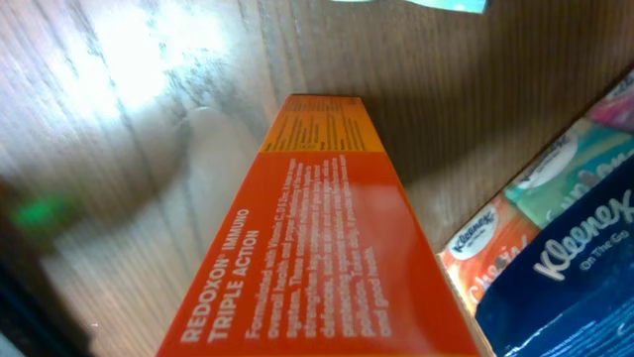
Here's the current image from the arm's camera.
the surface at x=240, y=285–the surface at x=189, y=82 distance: 12.7 cm
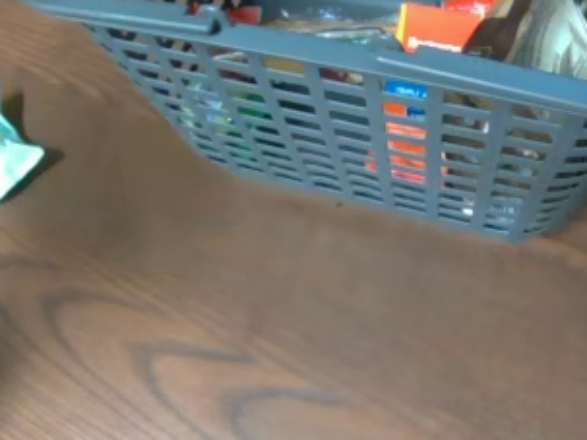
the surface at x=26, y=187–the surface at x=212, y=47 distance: 36.3 cm
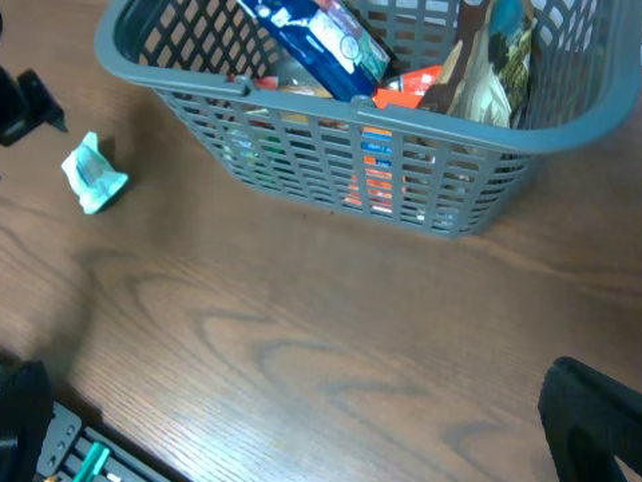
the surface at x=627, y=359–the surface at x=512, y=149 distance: 33.6 cm
